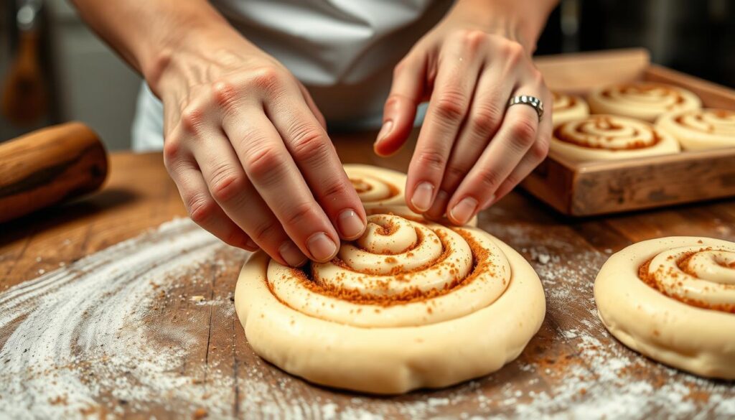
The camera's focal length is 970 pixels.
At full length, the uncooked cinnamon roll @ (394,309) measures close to 16 cm.
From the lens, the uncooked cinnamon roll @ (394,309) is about 49 cm away.
